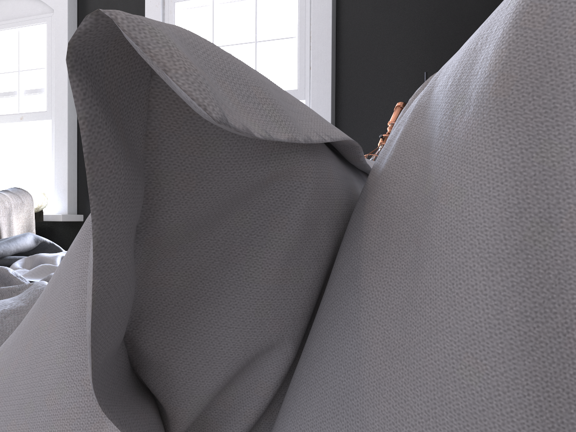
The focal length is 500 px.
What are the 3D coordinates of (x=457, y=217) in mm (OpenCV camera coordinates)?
(85, -4, 250)

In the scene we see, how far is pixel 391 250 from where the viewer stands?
301 mm

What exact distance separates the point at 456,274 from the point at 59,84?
5.65 meters

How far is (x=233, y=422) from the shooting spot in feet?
1.20

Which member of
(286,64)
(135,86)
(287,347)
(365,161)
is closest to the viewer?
(135,86)

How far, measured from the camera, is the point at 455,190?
0.26 m

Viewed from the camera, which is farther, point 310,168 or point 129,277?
point 310,168

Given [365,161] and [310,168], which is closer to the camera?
[310,168]

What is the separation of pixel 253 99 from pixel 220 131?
4 centimetres

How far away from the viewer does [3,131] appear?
18.2 ft

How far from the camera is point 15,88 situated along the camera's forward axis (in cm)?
540

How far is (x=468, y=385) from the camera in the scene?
9.1 inches

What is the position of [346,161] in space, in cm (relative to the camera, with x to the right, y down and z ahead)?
(6, -7, 51)

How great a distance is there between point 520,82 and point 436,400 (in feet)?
0.51

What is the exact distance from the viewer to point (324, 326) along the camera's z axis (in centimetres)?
33

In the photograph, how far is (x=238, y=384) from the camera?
0.36 m

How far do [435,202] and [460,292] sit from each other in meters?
0.05

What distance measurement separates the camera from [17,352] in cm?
45

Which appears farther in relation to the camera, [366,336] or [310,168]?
[310,168]

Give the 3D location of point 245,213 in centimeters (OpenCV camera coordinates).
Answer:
(-3, -1, 32)

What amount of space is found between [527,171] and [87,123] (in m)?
0.19

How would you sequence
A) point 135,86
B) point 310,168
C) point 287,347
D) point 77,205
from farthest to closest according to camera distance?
point 77,205 → point 287,347 → point 310,168 → point 135,86

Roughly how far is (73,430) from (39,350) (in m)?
0.08
